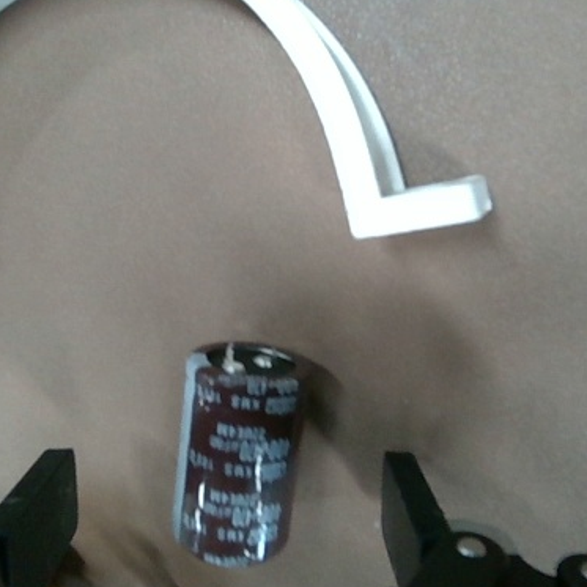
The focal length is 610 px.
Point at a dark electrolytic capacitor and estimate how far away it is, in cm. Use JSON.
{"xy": [238, 454], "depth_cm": 13.6}
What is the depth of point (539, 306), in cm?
13.8
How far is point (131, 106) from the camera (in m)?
0.163
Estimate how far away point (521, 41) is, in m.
0.132
